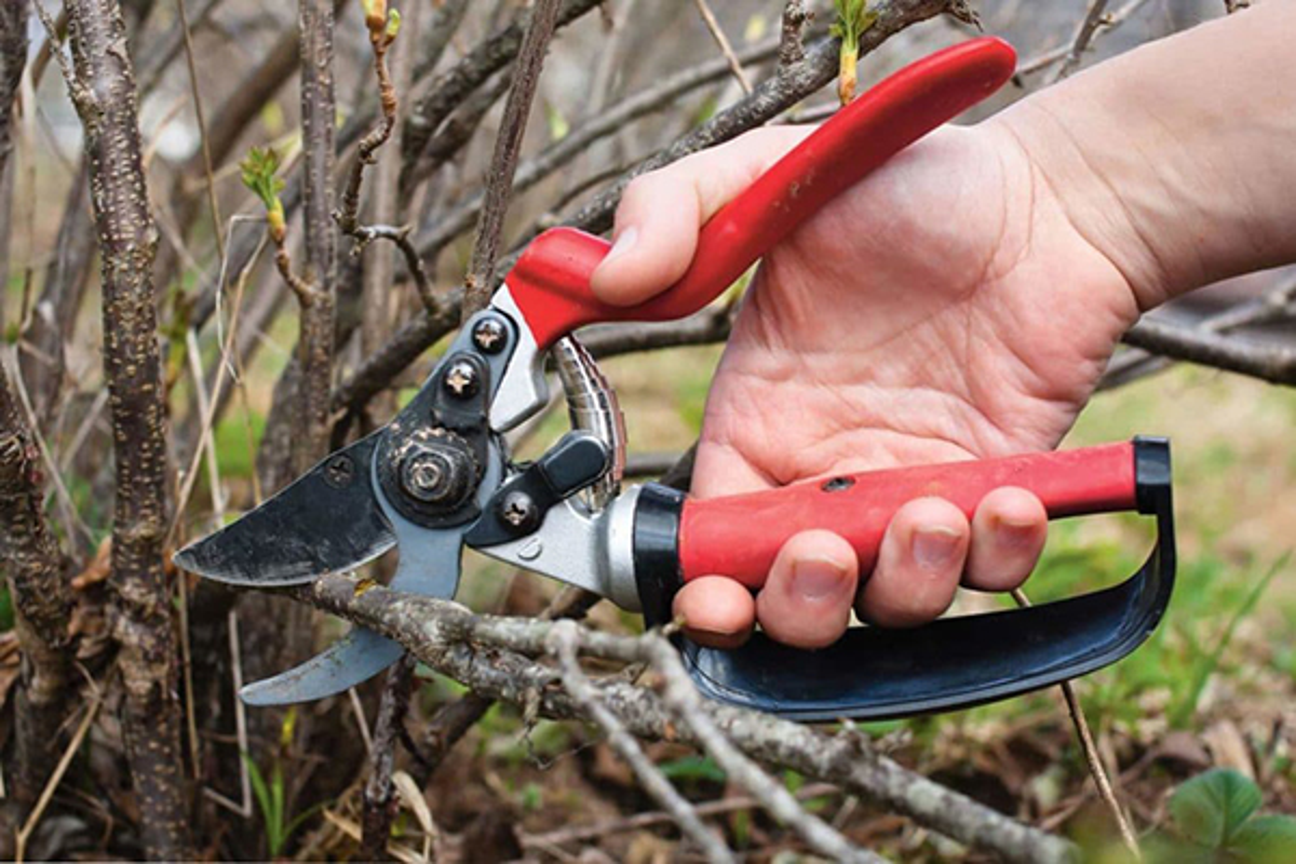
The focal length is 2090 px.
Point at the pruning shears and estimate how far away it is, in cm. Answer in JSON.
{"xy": [659, 523], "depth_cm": 42.3}
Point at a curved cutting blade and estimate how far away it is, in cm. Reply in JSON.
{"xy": [368, 644], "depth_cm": 42.6}
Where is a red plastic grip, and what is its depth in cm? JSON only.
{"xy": [765, 197], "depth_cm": 43.0}
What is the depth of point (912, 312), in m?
0.482
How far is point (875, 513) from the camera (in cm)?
41.8
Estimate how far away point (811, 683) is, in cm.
42.5
